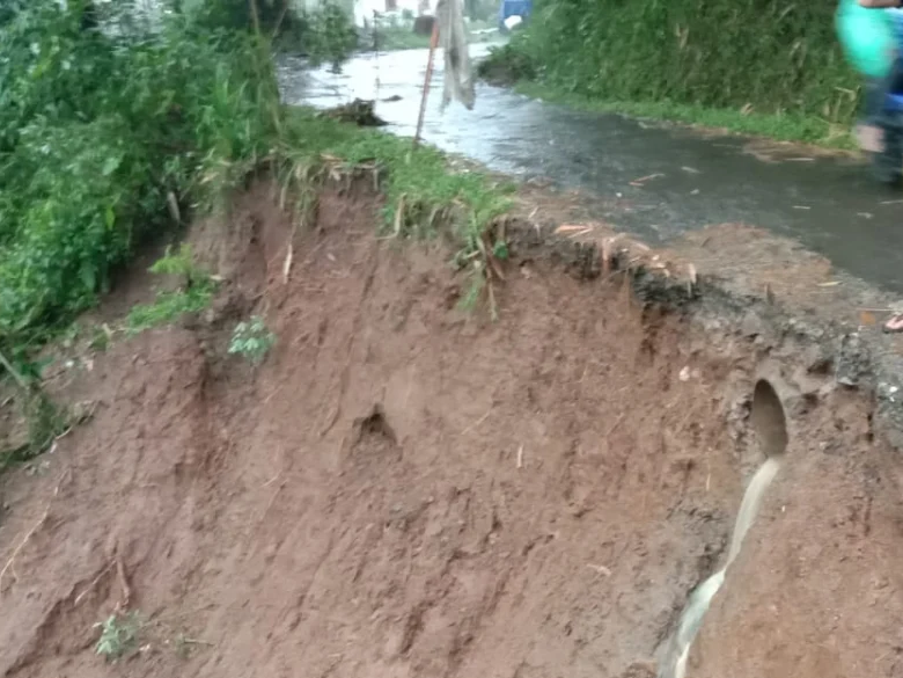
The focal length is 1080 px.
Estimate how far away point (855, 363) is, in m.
4.199
